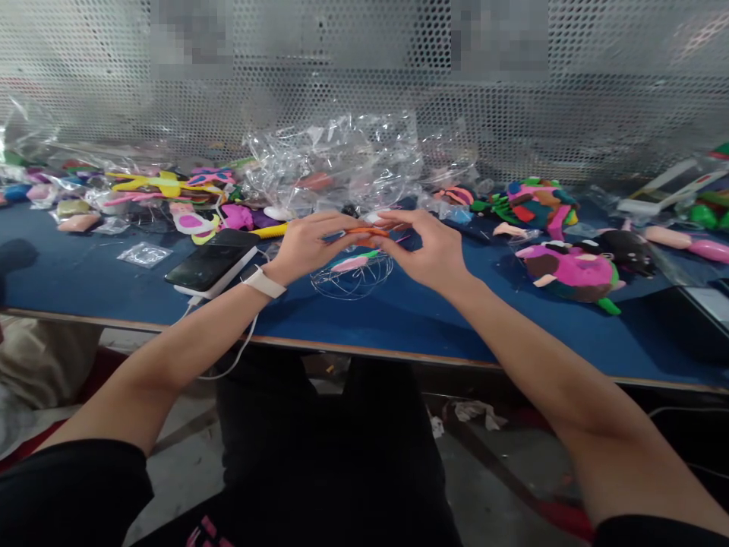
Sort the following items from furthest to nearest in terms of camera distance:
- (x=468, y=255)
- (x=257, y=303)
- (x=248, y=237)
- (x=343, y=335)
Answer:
(x=468, y=255) → (x=248, y=237) → (x=343, y=335) → (x=257, y=303)

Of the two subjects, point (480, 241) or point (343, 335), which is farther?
point (480, 241)

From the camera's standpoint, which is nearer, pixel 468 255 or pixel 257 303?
pixel 257 303

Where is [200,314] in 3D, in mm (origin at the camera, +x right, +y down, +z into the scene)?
(-201, 66, 260)

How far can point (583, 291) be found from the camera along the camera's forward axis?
424mm

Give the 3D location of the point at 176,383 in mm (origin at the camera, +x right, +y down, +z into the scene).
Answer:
(-223, 173, 245)

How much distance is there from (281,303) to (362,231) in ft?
0.624

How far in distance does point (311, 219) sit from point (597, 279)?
446mm

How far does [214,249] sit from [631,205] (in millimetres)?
860

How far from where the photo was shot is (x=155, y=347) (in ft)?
0.785

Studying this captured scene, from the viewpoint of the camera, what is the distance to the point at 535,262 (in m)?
0.459

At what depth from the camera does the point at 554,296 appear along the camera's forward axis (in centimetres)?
43.3

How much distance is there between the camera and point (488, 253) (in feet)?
1.587

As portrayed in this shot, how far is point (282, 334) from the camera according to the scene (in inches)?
12.55

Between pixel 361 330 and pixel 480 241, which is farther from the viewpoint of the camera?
pixel 480 241

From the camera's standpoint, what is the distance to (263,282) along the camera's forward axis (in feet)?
0.914

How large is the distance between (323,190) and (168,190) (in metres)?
0.320

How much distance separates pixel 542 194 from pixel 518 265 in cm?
19.1

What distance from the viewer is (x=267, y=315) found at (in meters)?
0.333

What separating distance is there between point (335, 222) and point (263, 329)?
220 millimetres

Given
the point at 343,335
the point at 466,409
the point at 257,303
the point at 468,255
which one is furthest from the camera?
the point at 466,409

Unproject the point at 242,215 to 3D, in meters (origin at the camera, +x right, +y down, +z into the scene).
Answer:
(-0.252, -0.160, 0.458)

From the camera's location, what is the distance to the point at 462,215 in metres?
0.519
